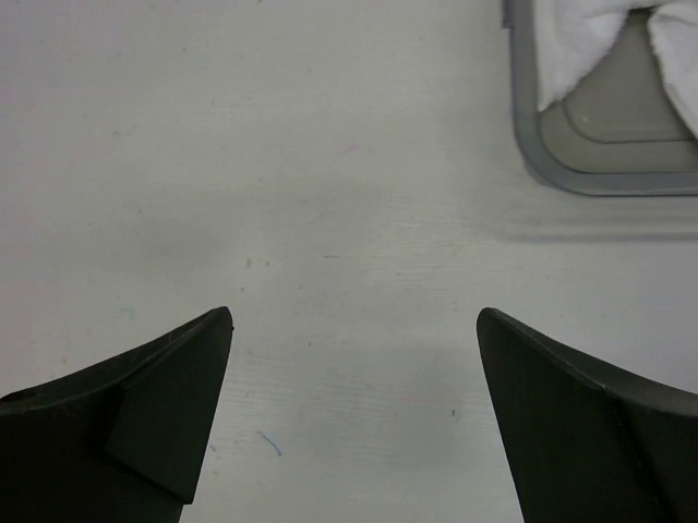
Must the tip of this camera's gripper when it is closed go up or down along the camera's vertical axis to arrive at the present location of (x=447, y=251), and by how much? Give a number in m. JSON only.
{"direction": "up", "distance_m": 0.030}

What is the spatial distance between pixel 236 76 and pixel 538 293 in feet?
0.936

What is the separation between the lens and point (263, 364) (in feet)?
1.052

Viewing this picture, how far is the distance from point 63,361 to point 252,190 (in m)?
0.205

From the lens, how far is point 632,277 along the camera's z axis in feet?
0.962

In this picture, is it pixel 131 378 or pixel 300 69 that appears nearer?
pixel 131 378

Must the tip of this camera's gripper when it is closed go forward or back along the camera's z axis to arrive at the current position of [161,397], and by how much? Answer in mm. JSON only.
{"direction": "back", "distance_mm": 51}

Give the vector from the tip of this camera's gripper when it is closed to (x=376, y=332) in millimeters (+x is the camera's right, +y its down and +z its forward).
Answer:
(15, 29, 163)

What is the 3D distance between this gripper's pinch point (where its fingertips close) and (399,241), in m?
0.173

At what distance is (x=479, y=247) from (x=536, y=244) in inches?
1.55

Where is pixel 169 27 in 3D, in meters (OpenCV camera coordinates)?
(-0.156, -0.200, 0.352)

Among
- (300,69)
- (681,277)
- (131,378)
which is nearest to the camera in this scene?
(131,378)

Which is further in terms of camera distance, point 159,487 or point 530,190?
point 530,190

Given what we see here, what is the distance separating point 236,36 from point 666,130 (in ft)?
1.087

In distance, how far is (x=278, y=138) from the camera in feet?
1.093

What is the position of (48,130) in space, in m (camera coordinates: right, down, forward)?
(-0.262, -0.117, 0.359)

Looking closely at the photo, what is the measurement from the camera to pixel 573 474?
86 mm

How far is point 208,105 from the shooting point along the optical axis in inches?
13.48

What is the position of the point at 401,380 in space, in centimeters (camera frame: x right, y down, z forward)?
(3.2, 8.1, 30.7)

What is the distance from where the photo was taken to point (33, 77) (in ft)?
1.196

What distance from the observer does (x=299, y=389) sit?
316mm

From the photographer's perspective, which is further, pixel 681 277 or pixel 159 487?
pixel 681 277

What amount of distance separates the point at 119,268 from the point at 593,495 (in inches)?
13.95

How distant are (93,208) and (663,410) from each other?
393 mm

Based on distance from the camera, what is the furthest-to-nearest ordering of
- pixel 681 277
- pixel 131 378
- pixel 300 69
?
pixel 300 69 > pixel 681 277 > pixel 131 378

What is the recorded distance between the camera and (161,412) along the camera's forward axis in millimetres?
98

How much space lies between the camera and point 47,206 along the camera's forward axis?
0.353 meters
